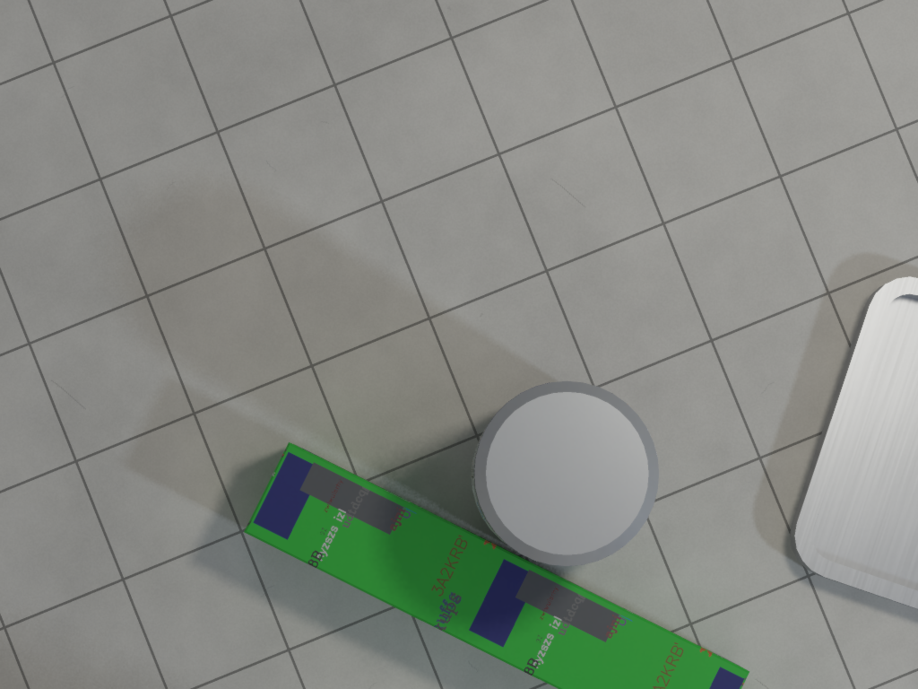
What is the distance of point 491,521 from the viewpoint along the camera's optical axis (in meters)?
1.00

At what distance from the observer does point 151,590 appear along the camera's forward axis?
111.9 centimetres

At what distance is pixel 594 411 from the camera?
1.00 meters

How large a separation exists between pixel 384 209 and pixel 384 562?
147 mm

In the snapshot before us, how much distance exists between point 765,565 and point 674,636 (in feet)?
0.21

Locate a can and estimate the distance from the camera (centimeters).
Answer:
(565, 474), 100.0 centimeters

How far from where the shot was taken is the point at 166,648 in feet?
3.67

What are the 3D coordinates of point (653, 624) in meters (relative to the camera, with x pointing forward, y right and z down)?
(1.076, 0.074, 0.107)

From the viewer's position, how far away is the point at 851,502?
1.12m

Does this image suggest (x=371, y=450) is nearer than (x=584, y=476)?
No

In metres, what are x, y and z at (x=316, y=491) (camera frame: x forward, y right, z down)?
(1.078, -0.054, 0.056)

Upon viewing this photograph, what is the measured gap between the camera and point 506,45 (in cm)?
113.2

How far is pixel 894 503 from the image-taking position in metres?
1.12

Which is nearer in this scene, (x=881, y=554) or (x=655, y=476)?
(x=655, y=476)

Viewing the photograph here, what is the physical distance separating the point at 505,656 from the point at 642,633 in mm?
53

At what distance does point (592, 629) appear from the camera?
1075mm

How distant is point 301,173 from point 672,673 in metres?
0.25
